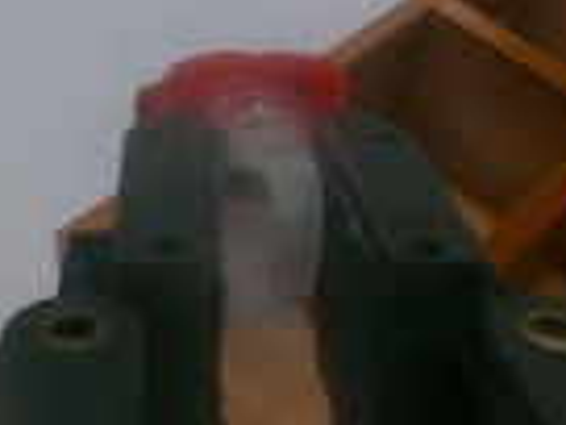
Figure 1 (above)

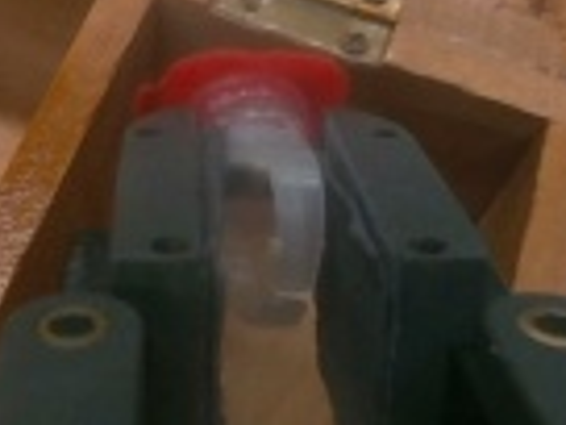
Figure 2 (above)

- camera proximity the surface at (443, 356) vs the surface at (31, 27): the surface at (443, 356)
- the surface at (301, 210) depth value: 8 cm
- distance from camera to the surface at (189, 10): 13 cm
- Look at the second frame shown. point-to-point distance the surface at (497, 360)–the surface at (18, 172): 7 cm
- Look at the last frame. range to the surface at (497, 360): 7 cm
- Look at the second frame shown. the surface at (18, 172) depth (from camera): 11 cm
